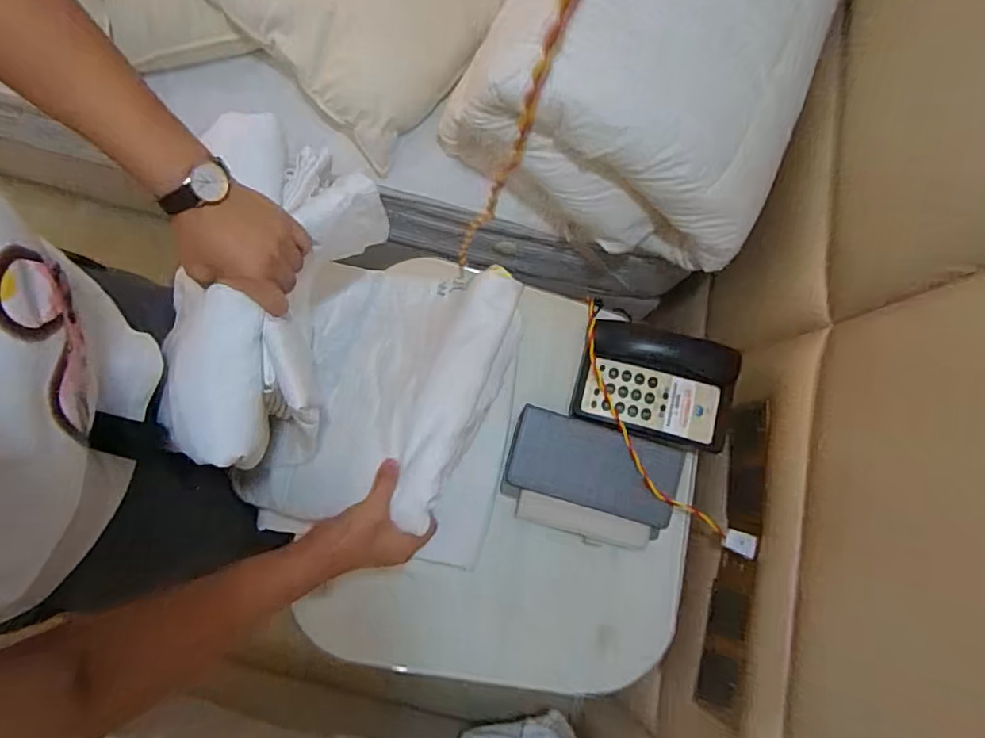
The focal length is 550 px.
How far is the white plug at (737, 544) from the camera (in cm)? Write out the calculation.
Edge pixels: (721, 539), (757, 552)
True span parallel to the image plane ~ 5.3 cm
Span in the image = sqrt((757 - 721)**2 + (552 - 539)**2) = 38 px
Depth = focal length * true span / span in the image = 550 * 5.3 / 38 = 76.7 cm
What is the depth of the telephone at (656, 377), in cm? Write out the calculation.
Edge pixels: (581, 366), (731, 402)
True span parallel to the image plane ~ 22.4 cm
Span in the image = sqrt((731 - 581)**2 + (402 - 366)**2) = 154 px
Depth = focal length * true span / span in the image = 550 * 22.4 / 154 = 80.0 cm
